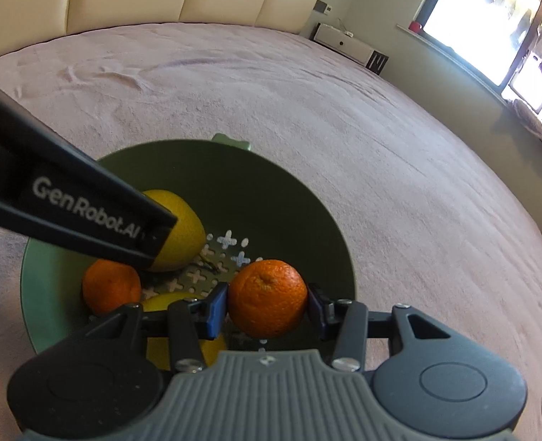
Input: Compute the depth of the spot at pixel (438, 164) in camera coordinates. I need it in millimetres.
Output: 623 millimetres
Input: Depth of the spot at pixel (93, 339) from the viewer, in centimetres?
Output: 6.3 centimetres
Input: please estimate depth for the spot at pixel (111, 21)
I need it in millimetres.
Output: 604 millimetres
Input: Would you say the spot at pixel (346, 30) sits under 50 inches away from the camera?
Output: No
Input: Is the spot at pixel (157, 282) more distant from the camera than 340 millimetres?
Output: No
